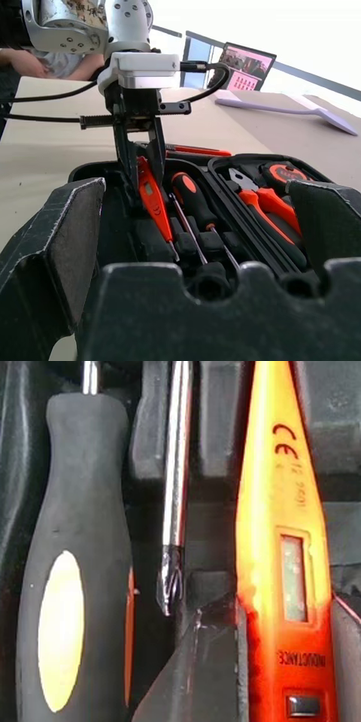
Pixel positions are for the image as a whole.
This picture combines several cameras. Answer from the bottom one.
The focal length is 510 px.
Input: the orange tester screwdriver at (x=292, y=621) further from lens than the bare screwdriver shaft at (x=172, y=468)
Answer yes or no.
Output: No.
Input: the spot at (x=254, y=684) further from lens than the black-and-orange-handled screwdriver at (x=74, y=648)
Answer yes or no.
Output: No.
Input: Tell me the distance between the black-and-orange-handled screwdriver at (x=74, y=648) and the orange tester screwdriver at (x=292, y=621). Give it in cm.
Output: About 4.5 centimetres apart.
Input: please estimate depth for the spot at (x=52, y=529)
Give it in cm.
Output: The camera is 11.3 centimetres from the spot at (x=52, y=529).
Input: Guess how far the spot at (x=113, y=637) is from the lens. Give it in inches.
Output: That's 4.3 inches.
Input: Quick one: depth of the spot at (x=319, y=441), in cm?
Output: About 11.1 centimetres.
